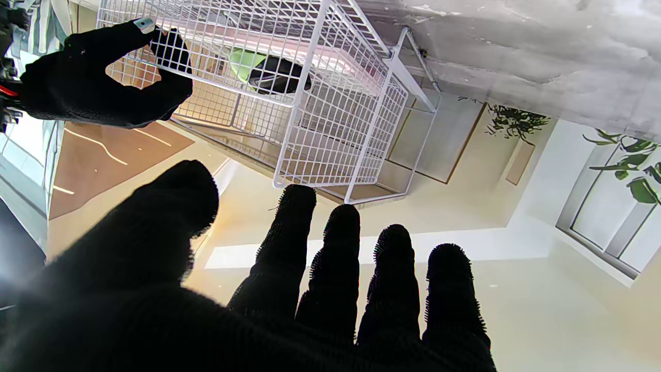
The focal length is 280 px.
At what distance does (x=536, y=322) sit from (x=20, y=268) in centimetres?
212.0

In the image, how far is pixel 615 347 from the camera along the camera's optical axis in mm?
392

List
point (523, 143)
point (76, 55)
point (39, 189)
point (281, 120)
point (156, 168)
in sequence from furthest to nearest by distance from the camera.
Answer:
point (39, 189) → point (156, 168) → point (281, 120) → point (523, 143) → point (76, 55)

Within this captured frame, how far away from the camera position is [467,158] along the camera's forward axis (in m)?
0.478

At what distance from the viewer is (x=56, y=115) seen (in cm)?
24.3

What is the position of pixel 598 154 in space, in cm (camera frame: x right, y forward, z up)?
(41.3, 41.6, 5.6)

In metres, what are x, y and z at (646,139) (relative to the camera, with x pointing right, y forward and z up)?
(0.385, 0.327, 0.063)

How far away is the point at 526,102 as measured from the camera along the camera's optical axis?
34.7 cm

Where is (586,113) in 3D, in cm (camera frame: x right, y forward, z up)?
(30.0, 31.7, 8.9)

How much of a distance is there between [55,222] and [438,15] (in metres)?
1.535

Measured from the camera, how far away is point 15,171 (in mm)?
1571

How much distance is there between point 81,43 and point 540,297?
619mm

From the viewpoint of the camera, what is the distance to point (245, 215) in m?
0.695

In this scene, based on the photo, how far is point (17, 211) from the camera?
4.951 feet

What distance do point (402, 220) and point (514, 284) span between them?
0.193 metres

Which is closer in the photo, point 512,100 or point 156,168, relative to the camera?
point 512,100

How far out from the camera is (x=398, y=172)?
1.715ft

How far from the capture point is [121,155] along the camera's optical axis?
3.240 feet

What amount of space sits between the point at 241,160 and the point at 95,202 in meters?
0.984

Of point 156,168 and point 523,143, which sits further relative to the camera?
point 156,168

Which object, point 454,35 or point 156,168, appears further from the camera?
point 156,168

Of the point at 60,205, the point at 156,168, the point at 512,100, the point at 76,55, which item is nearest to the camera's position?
the point at 76,55

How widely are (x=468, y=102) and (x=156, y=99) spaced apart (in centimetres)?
46.9
